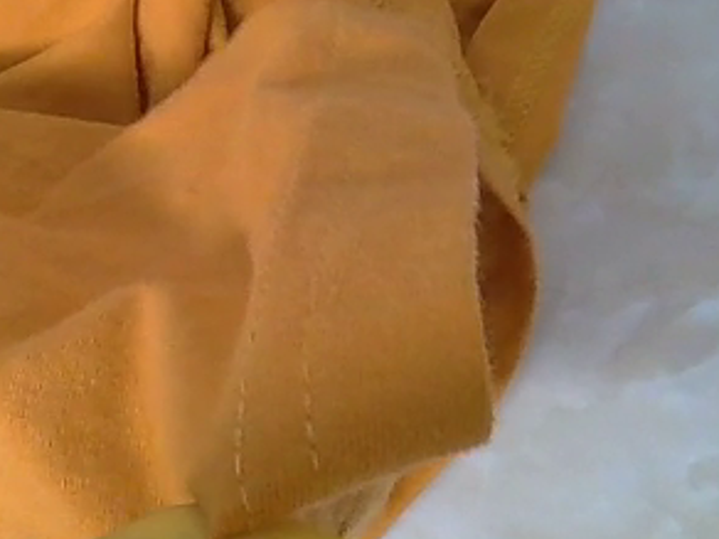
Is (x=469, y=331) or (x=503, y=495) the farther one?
(x=503, y=495)

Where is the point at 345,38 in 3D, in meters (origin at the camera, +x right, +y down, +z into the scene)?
(-0.002, -0.040, 0.165)

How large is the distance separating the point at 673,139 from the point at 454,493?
0.340 feet

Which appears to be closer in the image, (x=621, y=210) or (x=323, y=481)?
(x=323, y=481)

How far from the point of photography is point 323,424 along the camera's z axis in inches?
3.61

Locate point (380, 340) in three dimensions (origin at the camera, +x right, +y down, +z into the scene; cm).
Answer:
(0.2, 0.7, 9.8)

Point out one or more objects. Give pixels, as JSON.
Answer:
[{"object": "t-shirt", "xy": [156, 257]}]

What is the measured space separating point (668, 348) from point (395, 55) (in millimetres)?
117

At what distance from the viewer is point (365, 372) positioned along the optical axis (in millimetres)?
96

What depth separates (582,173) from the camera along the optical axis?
25.6 cm

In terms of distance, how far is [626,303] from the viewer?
0.248 m

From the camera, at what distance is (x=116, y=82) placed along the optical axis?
0.241 meters

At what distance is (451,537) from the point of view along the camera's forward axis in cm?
24.0

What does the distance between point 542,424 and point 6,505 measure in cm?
14.3

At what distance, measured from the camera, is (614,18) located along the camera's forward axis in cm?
26.5

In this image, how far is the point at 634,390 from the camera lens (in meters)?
0.243

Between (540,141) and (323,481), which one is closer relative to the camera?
(323,481)
